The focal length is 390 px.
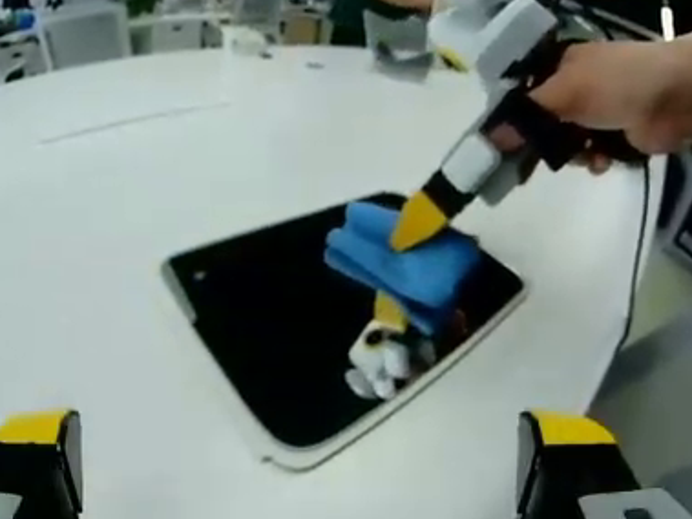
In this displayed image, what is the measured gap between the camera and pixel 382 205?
1.127ft

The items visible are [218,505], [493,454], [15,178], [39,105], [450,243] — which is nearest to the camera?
[218,505]

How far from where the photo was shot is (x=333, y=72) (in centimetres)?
85.8

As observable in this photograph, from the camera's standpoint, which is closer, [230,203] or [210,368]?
[210,368]

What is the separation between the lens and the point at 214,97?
1.857 ft

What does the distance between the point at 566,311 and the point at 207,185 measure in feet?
1.077

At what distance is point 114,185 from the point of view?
310 mm

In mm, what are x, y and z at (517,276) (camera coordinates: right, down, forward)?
(138, 15, 291)

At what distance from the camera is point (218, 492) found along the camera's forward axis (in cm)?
13.7

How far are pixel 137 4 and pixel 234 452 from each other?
11.674ft

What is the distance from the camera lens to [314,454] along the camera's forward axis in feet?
0.518

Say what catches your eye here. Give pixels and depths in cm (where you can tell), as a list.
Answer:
- dark rectangular mirror (269, 328)
- folded blue cleaning cloth (406, 269): 24.7 cm
- white round table (15, 236): 22.9 cm

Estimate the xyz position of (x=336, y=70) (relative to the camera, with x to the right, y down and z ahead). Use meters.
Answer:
(-0.011, -0.463, 0.879)

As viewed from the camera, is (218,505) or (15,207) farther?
(15,207)

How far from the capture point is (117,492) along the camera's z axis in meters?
0.123

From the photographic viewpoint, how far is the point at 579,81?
172 millimetres

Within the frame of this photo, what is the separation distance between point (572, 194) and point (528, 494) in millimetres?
508

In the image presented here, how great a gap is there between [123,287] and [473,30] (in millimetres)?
268
